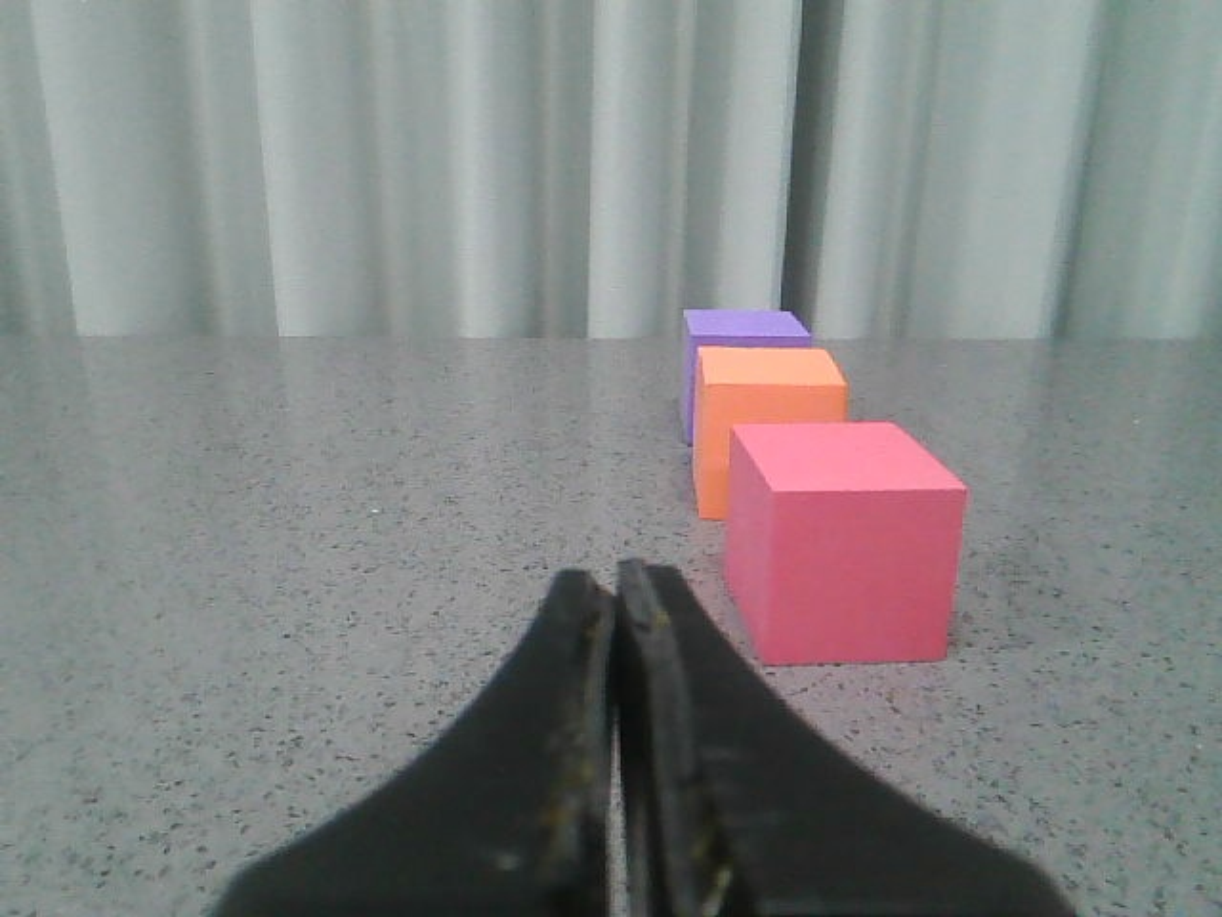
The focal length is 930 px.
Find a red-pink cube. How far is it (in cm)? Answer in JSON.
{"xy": [846, 514], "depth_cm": 28.5}
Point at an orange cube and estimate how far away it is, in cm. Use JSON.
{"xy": [745, 383], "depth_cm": 38.6}
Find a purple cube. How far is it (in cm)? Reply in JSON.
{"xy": [707, 325], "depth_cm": 49.1}
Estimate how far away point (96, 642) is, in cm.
30.8
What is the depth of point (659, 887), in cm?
8.0
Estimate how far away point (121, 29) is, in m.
0.64
